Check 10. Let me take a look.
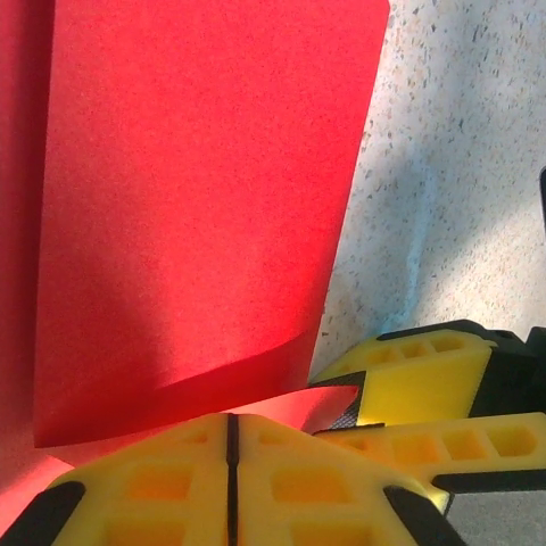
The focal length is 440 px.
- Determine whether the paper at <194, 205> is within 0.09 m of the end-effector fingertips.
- yes
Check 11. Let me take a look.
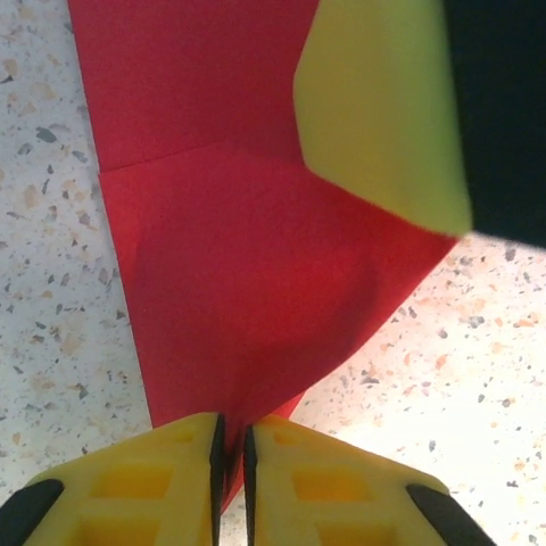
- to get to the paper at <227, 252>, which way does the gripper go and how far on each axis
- 0.002 m to the left / 0.030 m up / 0.027 m forward
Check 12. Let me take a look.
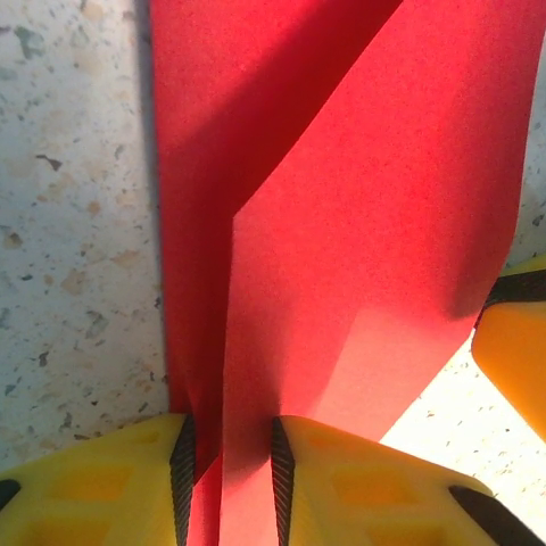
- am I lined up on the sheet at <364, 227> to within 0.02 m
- no
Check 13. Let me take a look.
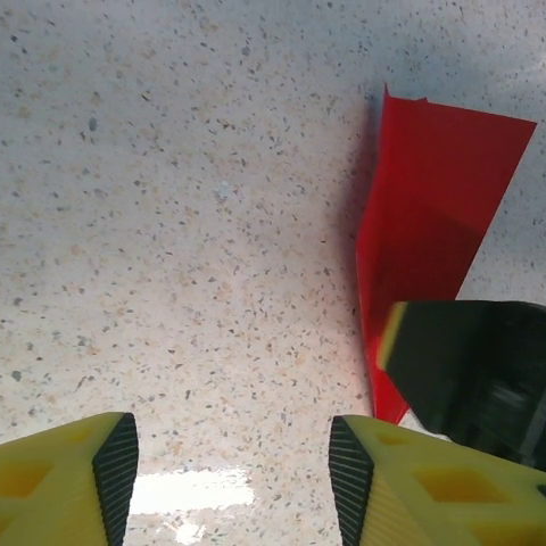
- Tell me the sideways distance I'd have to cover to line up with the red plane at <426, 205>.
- 0.112 m to the right
